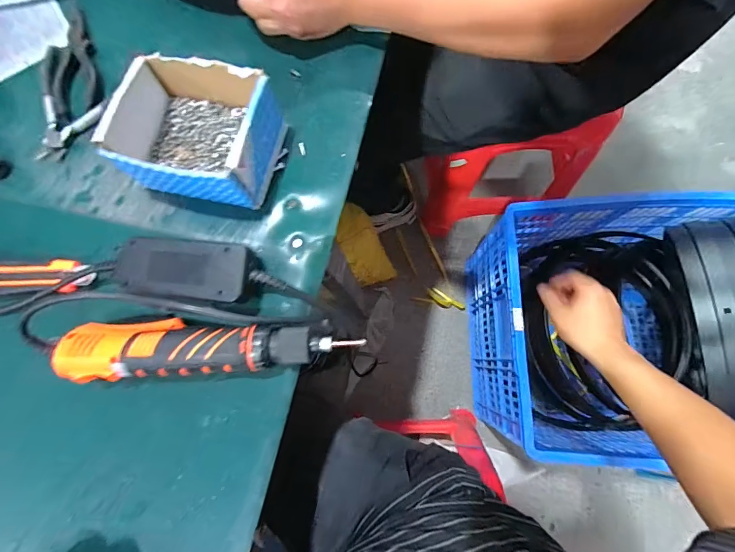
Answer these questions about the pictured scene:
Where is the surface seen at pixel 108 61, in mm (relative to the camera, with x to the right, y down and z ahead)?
(-289, -240, 428)

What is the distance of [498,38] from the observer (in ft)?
1.128

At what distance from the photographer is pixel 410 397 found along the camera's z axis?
104.9 centimetres

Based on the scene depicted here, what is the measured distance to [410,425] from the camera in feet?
2.830

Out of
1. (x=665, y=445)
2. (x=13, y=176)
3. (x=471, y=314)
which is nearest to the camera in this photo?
(x=665, y=445)

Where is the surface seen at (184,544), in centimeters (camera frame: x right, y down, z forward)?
(-15.9, 23.3, 33.4)

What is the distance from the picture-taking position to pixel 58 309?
344 millimetres

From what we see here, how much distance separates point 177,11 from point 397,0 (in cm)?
27.7

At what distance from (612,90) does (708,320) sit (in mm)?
430

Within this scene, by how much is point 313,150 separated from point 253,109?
7.6 centimetres

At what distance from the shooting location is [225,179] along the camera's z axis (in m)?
0.325

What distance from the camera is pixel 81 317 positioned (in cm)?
37.2

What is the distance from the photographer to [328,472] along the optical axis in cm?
45.6

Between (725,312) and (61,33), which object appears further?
(725,312)

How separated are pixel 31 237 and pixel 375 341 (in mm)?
798

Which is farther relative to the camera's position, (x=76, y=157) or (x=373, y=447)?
(x=373, y=447)

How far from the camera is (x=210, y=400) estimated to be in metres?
0.352

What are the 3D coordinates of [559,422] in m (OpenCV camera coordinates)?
(0.469, 0.356, 0.907)

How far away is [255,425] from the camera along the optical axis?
0.352m

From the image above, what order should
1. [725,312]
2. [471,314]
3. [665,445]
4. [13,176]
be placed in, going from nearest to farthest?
[665,445], [13,176], [725,312], [471,314]

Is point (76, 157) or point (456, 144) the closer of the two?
point (76, 157)

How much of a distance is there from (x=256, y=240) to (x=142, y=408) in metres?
0.191

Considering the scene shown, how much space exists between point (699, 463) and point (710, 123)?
1313 millimetres
